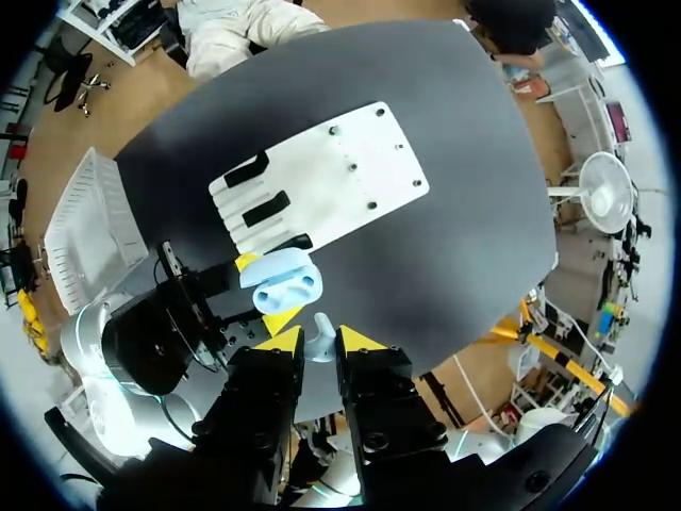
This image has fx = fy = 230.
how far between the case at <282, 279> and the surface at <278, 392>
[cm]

Roughly 7.3 centimetres.

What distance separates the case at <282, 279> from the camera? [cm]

I'd say 13.3 centimetres.

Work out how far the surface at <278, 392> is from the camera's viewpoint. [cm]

It's about 6.8 centimetres away.

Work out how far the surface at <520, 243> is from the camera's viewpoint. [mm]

That's 352 millimetres.

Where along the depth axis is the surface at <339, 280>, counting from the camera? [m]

The camera is 0.333 metres from the surface at <339, 280>.

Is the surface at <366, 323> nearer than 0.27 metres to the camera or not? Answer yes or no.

no

